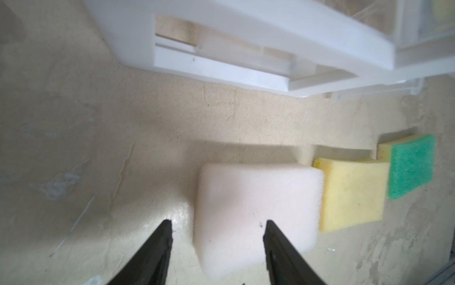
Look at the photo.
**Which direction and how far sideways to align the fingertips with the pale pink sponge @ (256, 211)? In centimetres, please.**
To be in line with the pale pink sponge @ (256, 211), the fingertips should slide 2.6 cm to the right.

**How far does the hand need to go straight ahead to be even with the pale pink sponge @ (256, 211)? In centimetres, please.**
The forward distance from the fingertips along the gripper's axis to the pale pink sponge @ (256, 211) is 1.7 cm.

